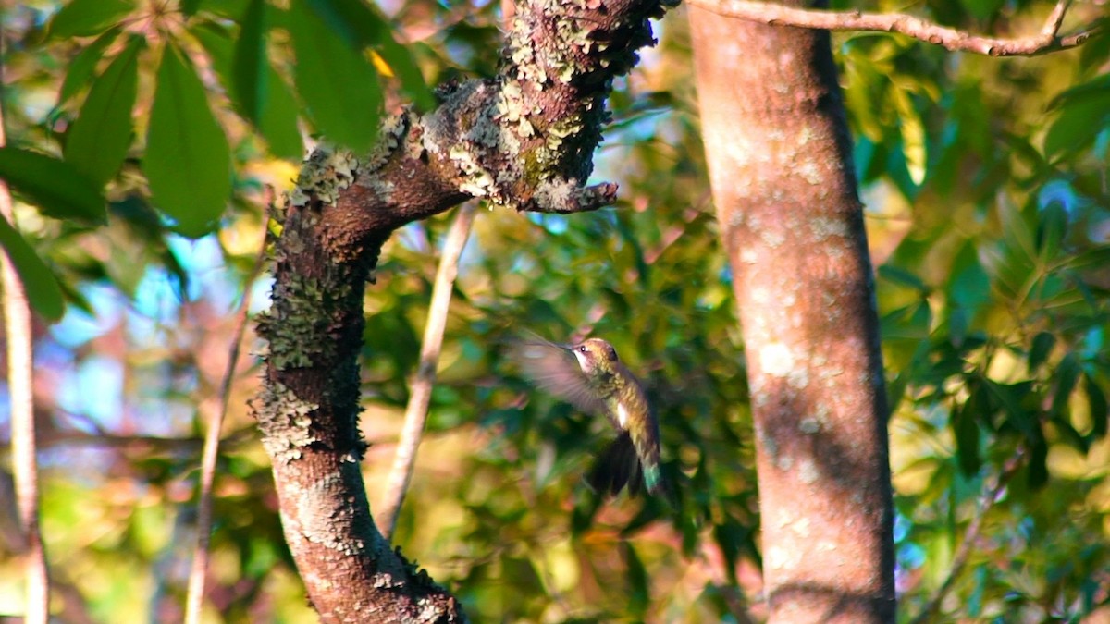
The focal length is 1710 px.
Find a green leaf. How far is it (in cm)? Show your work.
Position in the image: (185, 150)
Edge pixels: (170, 45), (199, 235)
Size in the image = √((199 − 170)² + (235 − 45)²) = 192 px
True size ≈ 8.2 cm
Distance = focal length × true size / size in the image = 1710 × 8.2 / 192 = 73.0 cm
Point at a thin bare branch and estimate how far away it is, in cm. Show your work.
Position in the image: (424, 369)
Edge pixels: (388, 539), (467, 202)
Size in the image = √((467 − 388)² + (539 − 202)²) = 346 px
True size ≈ 18.7 cm
Distance = focal length × true size / size in the image = 1710 × 18.7 / 346 = 92.4 cm
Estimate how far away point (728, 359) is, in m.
1.162
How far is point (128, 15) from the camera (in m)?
0.761
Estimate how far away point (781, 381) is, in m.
0.836
